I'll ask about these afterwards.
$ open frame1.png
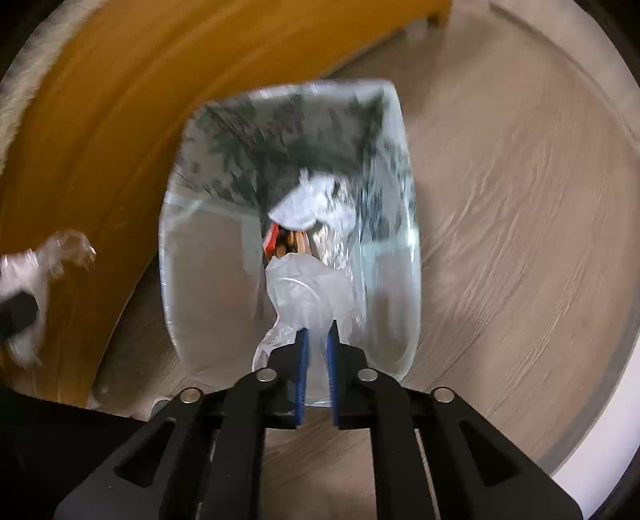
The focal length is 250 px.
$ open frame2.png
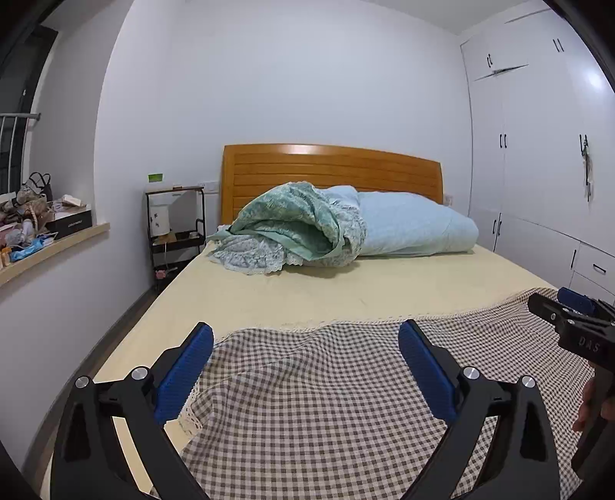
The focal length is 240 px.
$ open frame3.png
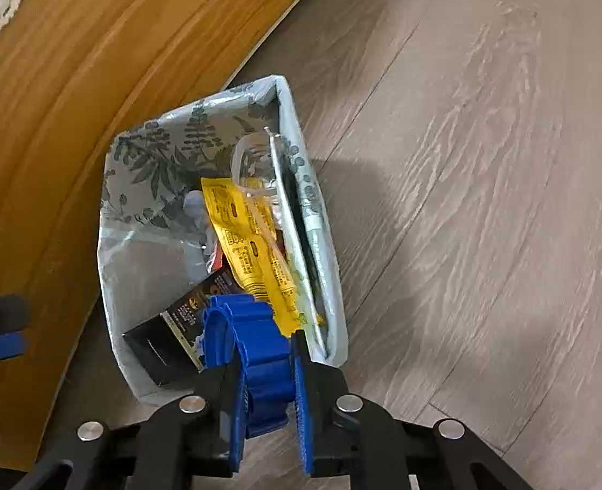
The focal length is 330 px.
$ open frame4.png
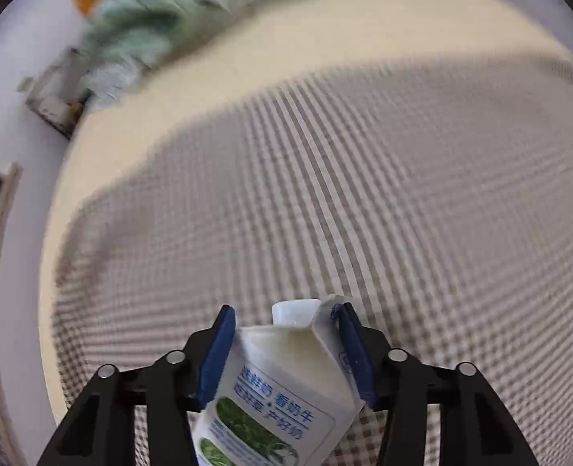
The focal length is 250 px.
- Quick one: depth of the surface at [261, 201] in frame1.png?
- 375 mm.
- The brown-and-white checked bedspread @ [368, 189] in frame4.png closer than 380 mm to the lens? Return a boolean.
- true
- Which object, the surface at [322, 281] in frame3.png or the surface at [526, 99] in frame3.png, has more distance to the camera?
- The surface at [526, 99] in frame3.png, by depth.
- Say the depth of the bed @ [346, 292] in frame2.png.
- Its depth is about 721 mm.
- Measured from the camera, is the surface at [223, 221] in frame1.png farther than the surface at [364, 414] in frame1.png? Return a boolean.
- true
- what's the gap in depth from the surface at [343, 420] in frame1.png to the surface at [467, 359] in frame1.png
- by 275 mm
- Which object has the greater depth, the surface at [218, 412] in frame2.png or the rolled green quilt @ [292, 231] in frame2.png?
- the rolled green quilt @ [292, 231] in frame2.png
